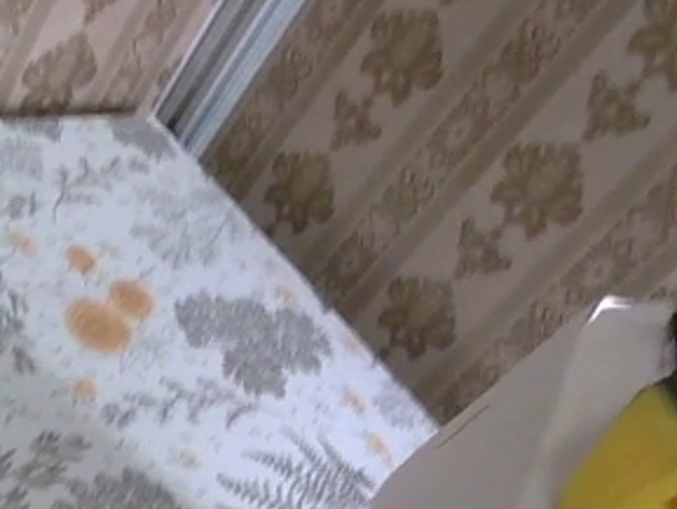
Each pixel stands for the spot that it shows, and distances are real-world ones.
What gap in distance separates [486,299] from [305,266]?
0.158 m

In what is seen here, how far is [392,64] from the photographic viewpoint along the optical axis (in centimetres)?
70.4

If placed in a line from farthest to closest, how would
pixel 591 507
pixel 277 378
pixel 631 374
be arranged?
pixel 277 378 → pixel 631 374 → pixel 591 507

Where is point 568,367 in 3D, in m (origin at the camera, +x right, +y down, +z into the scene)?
(0.072, 0.036, 0.291)

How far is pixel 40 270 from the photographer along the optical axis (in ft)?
1.707

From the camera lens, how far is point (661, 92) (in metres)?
0.615

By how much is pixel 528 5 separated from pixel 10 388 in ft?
1.404

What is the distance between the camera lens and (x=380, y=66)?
0.708 metres

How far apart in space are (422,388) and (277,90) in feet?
0.875

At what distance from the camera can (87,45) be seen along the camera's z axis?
0.647 meters

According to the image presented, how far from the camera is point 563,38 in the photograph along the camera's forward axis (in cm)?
64.1

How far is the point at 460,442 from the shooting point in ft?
1.061

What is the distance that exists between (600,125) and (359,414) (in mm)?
252

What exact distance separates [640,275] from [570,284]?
4.8 centimetres

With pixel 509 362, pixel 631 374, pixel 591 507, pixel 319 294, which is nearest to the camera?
pixel 591 507

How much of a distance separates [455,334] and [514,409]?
1.343 feet

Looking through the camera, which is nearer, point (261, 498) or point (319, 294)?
point (261, 498)

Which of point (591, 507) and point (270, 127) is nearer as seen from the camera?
point (591, 507)

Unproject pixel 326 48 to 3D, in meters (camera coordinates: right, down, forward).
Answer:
(-0.010, -0.158, 0.729)

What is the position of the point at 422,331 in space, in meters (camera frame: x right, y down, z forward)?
(0.065, 0.061, 0.719)

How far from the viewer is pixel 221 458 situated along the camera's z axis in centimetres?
49.5

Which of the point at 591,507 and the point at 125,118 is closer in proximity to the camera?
the point at 591,507

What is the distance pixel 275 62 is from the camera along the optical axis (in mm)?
753
